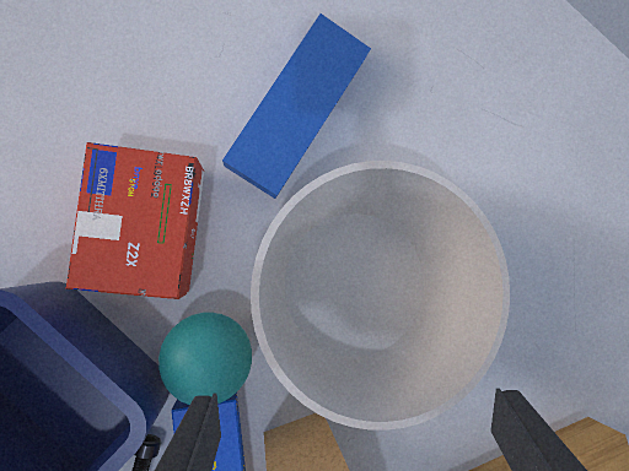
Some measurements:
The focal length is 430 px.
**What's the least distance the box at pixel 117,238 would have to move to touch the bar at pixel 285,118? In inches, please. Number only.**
0.4

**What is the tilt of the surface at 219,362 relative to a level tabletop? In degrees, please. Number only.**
21

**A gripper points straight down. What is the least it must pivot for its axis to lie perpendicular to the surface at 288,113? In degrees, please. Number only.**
0

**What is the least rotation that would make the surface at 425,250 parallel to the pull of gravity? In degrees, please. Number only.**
24

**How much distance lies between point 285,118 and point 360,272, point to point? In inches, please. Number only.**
3.6

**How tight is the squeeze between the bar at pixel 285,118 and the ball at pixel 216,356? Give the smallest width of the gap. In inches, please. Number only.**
2.5

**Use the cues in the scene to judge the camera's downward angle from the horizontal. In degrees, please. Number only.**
81

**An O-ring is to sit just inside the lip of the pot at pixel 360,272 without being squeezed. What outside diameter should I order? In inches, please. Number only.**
4.2

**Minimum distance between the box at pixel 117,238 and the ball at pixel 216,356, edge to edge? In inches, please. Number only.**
0.4

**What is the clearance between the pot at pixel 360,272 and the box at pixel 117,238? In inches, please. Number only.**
1.3

